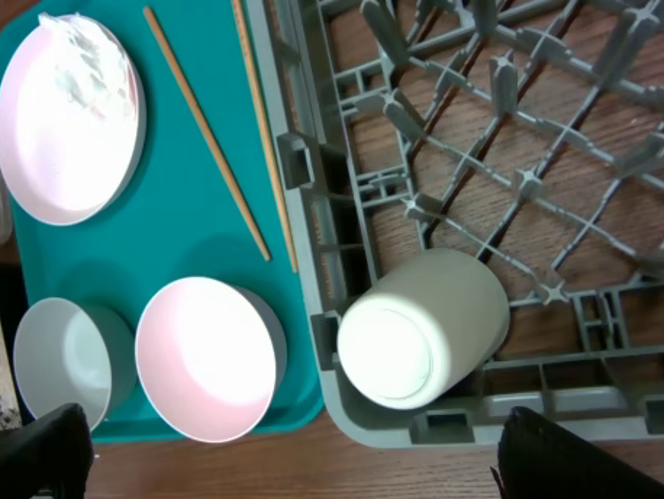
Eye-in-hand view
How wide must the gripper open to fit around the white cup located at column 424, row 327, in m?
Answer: about 0.057 metres
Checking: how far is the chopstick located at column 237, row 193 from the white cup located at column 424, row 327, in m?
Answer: about 0.208 metres
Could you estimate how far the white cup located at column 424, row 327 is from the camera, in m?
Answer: about 0.204 metres
